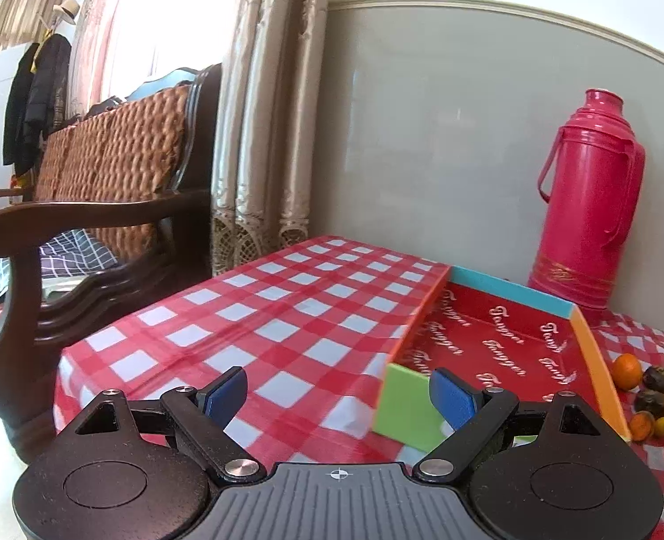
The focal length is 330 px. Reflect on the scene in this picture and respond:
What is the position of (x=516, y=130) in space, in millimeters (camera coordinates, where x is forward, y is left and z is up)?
(506, -337, 265)

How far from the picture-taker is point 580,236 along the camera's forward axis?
0.373 metres

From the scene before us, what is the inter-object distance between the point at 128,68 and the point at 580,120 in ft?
5.664

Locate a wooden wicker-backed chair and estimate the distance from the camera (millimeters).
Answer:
(105, 172), 857 millimeters

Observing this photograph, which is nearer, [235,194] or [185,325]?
[185,325]

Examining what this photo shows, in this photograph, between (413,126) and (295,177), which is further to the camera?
(295,177)

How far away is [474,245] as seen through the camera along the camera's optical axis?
59.5 centimetres

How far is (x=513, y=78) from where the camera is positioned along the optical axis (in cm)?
47.9

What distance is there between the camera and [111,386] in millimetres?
203

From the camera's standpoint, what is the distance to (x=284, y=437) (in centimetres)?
19.1

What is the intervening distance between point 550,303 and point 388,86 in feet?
1.697

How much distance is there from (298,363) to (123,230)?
0.740 m

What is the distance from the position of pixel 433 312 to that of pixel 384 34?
0.588 m

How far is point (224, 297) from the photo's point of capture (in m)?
0.367

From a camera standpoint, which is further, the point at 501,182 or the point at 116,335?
the point at 501,182

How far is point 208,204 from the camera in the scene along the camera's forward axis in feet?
2.360

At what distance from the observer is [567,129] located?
0.368 m

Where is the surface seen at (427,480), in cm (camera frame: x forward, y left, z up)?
(5.4, -1.9, -4.2)

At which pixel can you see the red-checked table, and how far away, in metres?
(269,323), 0.327 metres
